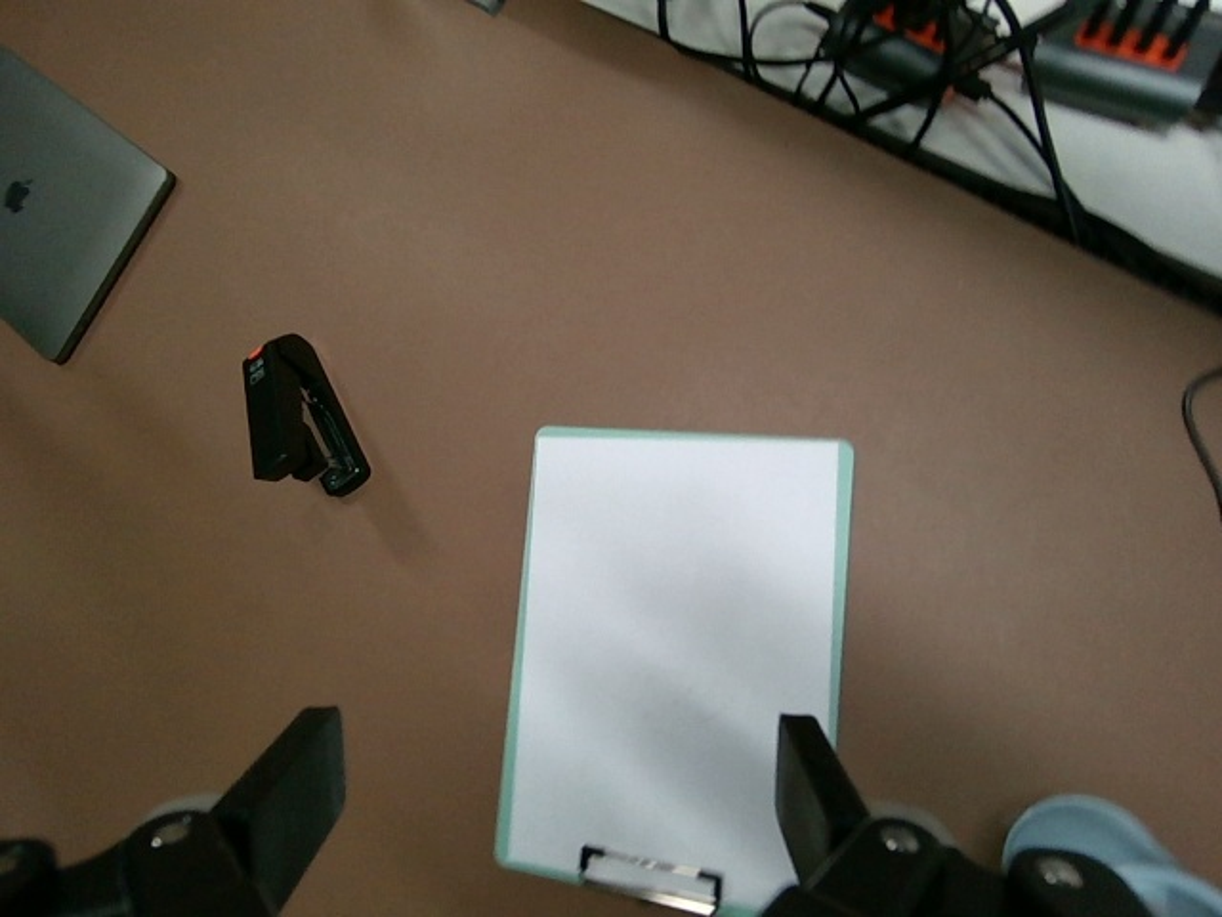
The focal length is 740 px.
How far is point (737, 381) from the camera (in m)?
0.50
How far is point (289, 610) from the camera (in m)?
0.59
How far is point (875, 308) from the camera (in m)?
0.48
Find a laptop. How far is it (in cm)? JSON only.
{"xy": [83, 191], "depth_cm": 69.7}
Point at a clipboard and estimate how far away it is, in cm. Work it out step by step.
Location: (684, 568)
Edge pixels: (516, 651), (839, 684)
Size in the image = sqrt((839 - 516)^2 + (684 - 651)^2) = 325 px
Physical size ≈ 22.0 cm
Depth = focal length * physical size / size in the image = 740 * 22.0 / 325 = 50.1 cm
